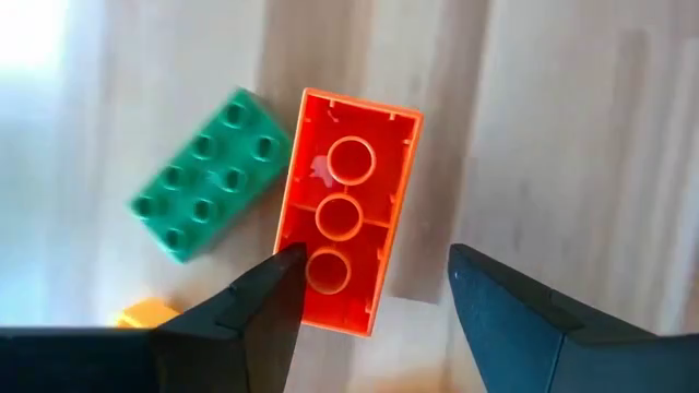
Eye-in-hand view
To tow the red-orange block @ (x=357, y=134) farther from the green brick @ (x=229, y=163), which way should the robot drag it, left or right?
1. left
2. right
2
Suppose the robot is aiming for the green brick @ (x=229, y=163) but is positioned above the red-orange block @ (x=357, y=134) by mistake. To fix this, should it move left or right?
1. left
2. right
1
